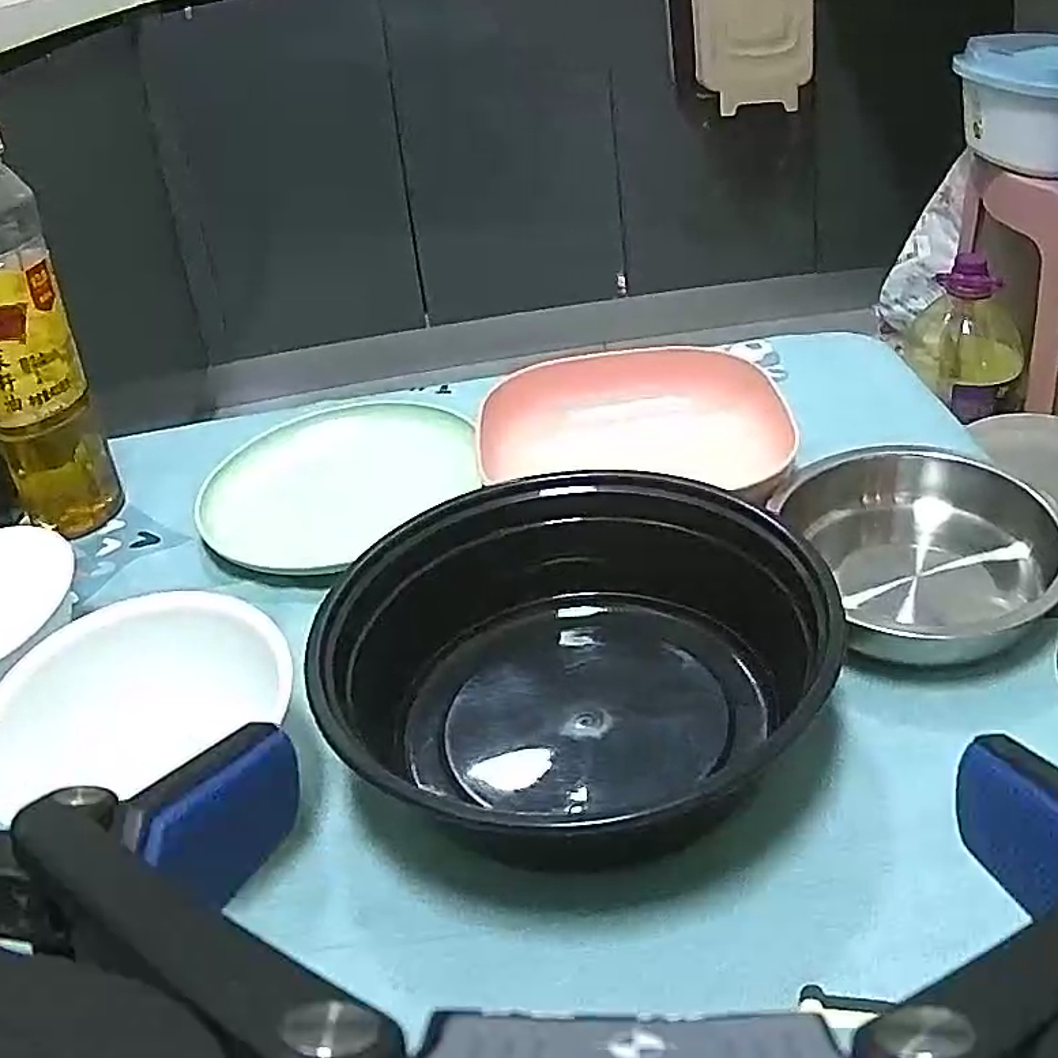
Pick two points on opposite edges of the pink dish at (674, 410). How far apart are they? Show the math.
Physical size ≈ 14.4 cm
Opposite edges: (482, 409), (796, 426)
Size in pixels = √((796 − 482)² + (426 − 409)²) = 314 px
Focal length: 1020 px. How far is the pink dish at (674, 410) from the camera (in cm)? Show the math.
Depth = focal length × physical size / size in pixels = 1020 × 14.4 / 314 = 46.8 cm
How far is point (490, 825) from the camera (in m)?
0.249
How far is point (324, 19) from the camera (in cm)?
133.6
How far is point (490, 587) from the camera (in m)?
0.368
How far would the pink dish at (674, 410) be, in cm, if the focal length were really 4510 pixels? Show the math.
Depth = focal length × physical size / size in pixels = 4510 × 14.4 / 314 = 206.8 cm
